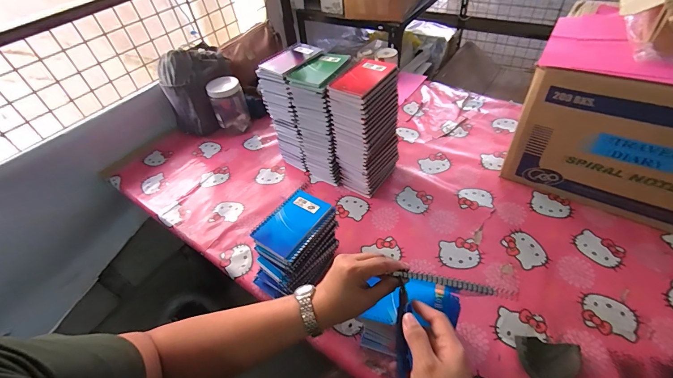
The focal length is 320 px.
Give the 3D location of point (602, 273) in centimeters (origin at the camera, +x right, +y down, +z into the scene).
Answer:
(49.7, 15.8, 59.4)

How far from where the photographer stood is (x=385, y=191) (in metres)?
0.785

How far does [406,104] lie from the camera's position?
102.6cm

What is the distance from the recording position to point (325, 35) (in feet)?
5.098

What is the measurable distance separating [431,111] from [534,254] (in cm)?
53.5

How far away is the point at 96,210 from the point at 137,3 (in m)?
0.595

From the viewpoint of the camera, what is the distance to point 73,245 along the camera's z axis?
887 mm

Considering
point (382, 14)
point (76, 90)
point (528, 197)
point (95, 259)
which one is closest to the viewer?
point (528, 197)

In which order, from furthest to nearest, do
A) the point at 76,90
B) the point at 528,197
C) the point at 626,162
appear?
the point at 76,90 > the point at 528,197 > the point at 626,162

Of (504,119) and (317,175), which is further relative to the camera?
(504,119)

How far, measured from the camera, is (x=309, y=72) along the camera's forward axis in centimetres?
70.9

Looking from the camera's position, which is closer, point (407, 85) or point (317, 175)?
point (317, 175)

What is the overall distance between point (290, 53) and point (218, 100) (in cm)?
30.4

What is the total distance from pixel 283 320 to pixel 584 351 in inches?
19.27

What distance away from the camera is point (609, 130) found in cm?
57.4

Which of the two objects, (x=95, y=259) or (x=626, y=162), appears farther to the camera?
(x=95, y=259)

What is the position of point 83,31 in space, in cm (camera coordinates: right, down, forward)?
(-63.9, -39.9, 80.1)

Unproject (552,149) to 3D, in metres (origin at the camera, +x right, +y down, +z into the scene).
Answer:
(0.446, -0.083, 0.655)

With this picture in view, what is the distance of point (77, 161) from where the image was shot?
0.862 metres

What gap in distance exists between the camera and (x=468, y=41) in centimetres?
175.2

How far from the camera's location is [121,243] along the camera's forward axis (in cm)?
102.1

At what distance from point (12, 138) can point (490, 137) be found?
121.0cm

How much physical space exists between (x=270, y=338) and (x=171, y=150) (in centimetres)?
78.7
